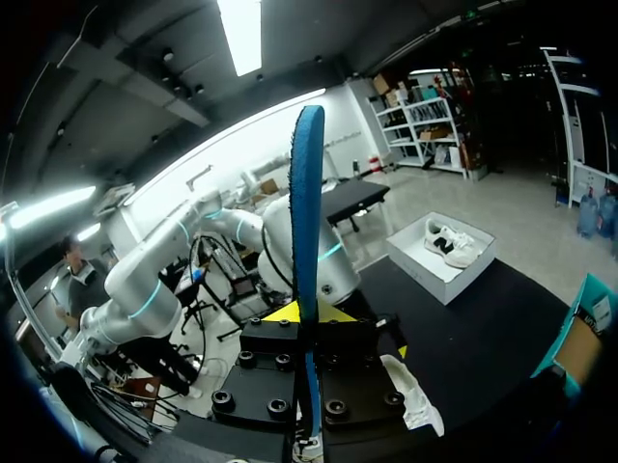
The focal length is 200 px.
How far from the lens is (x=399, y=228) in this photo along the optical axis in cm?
247.9

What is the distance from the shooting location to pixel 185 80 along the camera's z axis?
2.262 meters

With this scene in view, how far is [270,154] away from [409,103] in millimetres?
3306

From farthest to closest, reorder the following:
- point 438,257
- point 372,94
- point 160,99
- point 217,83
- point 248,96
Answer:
1. point 372,94
2. point 248,96
3. point 217,83
4. point 160,99
5. point 438,257

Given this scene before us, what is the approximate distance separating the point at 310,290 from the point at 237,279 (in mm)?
2090

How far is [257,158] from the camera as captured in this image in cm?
447.9

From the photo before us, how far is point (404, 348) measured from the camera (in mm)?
318

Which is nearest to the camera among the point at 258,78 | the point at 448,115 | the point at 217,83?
the point at 448,115

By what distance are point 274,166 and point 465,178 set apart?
3206 millimetres

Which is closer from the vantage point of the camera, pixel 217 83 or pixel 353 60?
pixel 217 83

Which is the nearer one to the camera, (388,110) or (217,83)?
(217,83)

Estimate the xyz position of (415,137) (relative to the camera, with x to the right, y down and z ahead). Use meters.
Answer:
(2.182, -1.873, 3.555)

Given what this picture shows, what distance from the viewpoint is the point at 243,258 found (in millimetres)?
2364

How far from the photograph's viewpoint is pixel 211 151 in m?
4.257

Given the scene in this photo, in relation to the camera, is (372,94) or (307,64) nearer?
(307,64)

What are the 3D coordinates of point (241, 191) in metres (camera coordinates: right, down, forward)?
(-0.548, -0.287, 1.550)

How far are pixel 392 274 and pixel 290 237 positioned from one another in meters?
0.600

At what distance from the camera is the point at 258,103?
13.344 ft

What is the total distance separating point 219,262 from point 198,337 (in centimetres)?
109.6

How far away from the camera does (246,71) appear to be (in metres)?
1.751

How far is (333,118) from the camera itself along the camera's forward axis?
4.492 metres

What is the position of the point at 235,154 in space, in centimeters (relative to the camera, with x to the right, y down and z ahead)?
(-177.6, -171.0, 437.2)

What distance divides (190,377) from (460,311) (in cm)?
226.6
